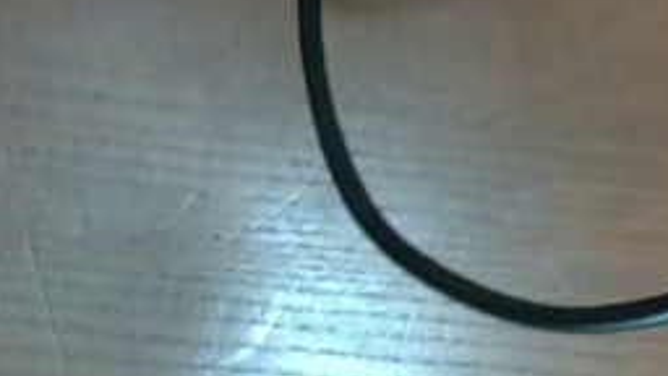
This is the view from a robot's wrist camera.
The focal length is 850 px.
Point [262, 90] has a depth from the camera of 0.193 m.
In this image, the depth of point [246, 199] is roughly 0.203 m.
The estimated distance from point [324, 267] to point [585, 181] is 0.068 m.
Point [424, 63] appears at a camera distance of 0.192 m.
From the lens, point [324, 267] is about 0.210 m away.
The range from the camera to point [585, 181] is 0.204 m.
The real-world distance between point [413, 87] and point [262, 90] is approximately 0.033 m.
